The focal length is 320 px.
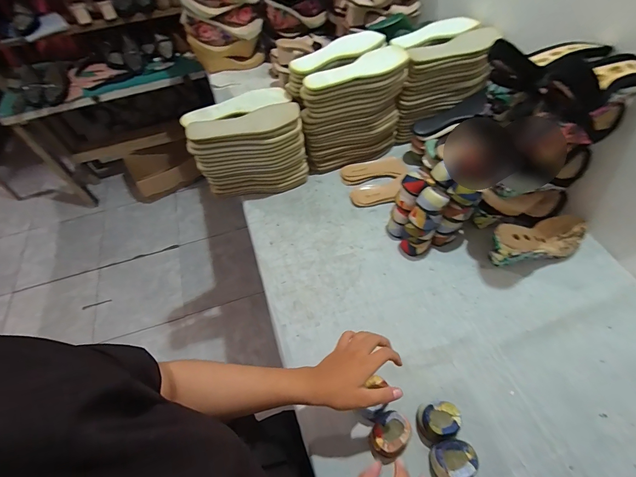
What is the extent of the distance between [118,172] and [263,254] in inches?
67.69

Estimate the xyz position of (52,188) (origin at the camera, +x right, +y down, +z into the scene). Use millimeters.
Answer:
(-1551, -294, 1889)

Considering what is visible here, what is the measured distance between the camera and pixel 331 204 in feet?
2.60

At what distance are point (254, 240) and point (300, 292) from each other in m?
0.17

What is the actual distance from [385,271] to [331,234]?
146 millimetres

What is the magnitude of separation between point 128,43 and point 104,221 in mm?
889

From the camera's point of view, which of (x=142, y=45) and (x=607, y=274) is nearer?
(x=607, y=274)

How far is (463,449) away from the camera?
457mm

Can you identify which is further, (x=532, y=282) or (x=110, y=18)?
(x=110, y=18)

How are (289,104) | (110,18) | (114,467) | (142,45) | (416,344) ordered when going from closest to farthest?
(114,467)
(416,344)
(289,104)
(110,18)
(142,45)

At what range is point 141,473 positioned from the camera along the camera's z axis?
195 mm

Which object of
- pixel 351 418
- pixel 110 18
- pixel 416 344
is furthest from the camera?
pixel 110 18

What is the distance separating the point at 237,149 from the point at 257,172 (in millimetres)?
85

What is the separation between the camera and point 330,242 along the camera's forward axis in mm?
718

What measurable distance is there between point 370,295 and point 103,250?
1.54m

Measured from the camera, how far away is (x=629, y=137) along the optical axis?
569 millimetres

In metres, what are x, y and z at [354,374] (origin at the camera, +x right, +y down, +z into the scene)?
(0.049, 0.185, 0.438)

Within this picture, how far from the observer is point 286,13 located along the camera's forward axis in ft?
3.36

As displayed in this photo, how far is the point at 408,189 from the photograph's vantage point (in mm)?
633

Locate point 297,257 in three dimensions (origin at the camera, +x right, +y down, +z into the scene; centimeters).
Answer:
(-4.4, 4.1, 70.2)

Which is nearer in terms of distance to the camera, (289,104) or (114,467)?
(114,467)

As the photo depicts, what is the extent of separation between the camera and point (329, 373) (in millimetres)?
445

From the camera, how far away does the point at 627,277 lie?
0.62 meters
